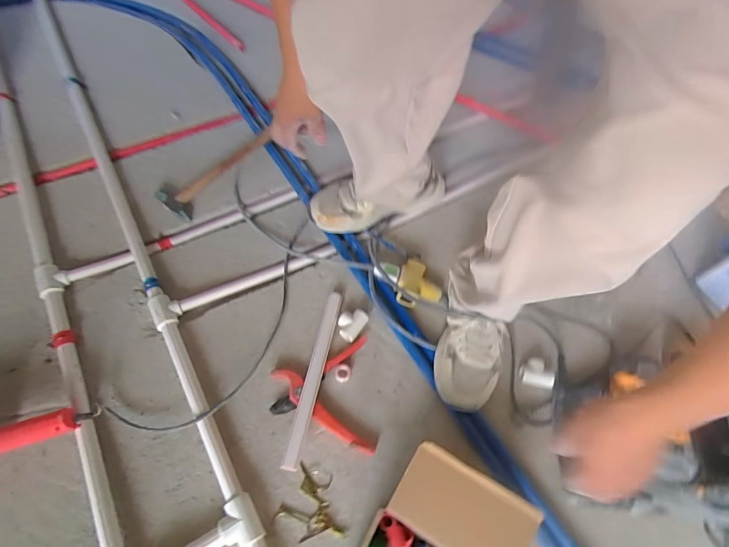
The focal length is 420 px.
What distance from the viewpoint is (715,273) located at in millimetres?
860

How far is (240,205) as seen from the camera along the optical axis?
36.17 inches

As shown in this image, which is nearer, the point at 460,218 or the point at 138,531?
the point at 138,531

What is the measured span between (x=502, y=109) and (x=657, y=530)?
0.932 metres

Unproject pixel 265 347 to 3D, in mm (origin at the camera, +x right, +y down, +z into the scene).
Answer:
(-177, 132, 755)

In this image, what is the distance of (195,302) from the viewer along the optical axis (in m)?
0.793

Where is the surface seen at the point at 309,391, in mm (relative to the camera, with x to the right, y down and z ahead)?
(-88, 192, 686)

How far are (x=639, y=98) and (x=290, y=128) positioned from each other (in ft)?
1.553

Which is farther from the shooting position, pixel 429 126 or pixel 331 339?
pixel 331 339

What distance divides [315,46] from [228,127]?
680 mm

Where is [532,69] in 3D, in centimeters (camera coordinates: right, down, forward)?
(41.8, -50.6, 105.1)

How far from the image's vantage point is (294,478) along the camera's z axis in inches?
25.87

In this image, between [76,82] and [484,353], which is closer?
[484,353]

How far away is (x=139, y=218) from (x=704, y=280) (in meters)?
1.187

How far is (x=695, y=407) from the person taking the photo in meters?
0.339

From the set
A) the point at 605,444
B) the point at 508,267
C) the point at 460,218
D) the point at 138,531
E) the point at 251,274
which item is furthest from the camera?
the point at 460,218

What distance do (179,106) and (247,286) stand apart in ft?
1.822

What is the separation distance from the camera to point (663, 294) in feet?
2.831

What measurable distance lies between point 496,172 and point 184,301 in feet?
2.634

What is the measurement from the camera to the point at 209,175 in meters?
0.931

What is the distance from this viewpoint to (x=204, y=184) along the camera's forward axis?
914 millimetres

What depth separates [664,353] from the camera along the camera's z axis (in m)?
0.808

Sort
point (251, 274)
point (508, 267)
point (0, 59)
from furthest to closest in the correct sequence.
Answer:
point (0, 59) → point (251, 274) → point (508, 267)
